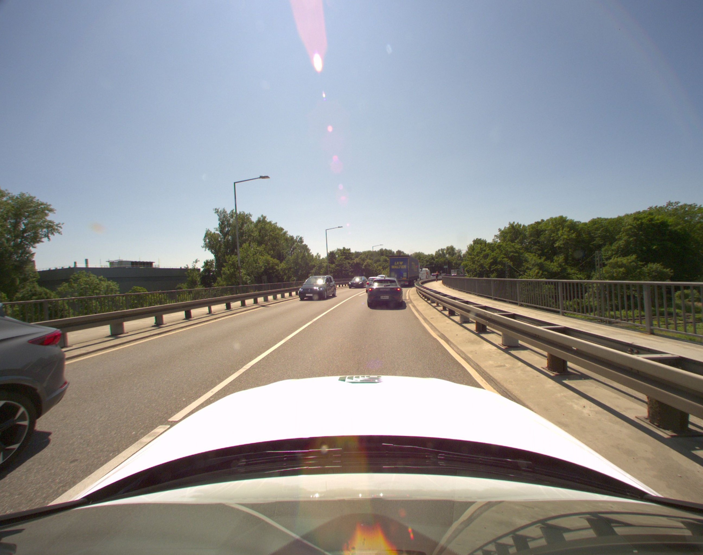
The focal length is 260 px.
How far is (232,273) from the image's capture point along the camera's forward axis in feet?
191

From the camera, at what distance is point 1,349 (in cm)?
219

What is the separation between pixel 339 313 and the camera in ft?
36.6

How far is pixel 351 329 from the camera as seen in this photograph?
760 cm

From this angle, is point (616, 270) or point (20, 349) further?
point (616, 270)

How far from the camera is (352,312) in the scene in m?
11.3

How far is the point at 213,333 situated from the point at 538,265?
73.2 metres

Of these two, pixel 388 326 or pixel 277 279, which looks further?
pixel 277 279

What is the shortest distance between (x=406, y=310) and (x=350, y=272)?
5086 centimetres

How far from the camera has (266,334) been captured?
7.24 m

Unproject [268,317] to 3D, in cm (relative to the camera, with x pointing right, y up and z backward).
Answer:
(-350, -162, -1044)

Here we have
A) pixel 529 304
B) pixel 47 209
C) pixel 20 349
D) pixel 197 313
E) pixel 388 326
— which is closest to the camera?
pixel 20 349

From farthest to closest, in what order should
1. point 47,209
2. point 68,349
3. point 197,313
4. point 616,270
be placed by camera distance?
point 47,209 > point 616,270 > point 197,313 > point 68,349

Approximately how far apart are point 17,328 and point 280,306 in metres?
11.7

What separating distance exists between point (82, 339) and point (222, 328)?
5953 millimetres

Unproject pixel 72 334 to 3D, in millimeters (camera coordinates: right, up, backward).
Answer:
(-2970, -605, -2750)

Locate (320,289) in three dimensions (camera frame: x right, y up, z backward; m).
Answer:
(-2.47, -0.90, -17.82)

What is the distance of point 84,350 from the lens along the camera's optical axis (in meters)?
2.80

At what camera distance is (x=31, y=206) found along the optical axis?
6776 cm

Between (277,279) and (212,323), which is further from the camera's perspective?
(277,279)

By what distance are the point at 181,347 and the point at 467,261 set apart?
3063 inches

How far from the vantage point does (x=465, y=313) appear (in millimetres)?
6425

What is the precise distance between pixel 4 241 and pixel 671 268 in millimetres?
154074
